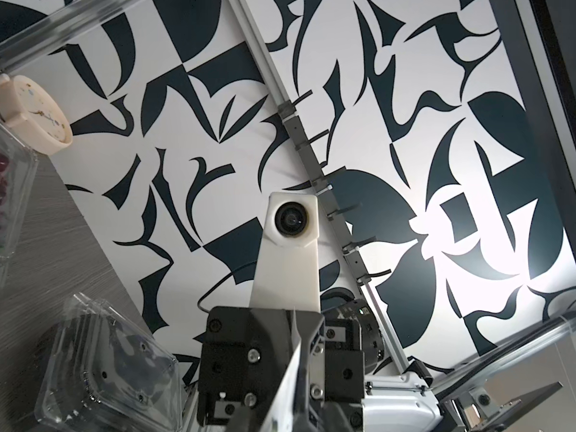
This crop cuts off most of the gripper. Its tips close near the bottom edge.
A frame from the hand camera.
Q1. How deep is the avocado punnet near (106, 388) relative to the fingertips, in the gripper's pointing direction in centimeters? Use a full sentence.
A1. The forward offset of the avocado punnet near (106, 388) from the gripper's fingertips along the gripper's pointing direction is 18.5 centimeters.

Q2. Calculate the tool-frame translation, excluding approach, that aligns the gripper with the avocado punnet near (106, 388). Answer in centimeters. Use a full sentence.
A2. The in-plane displacement from the gripper axis to the avocado punnet near (106, 388) amounts to 19.2 centimeters to the left and 20.5 centimeters down.

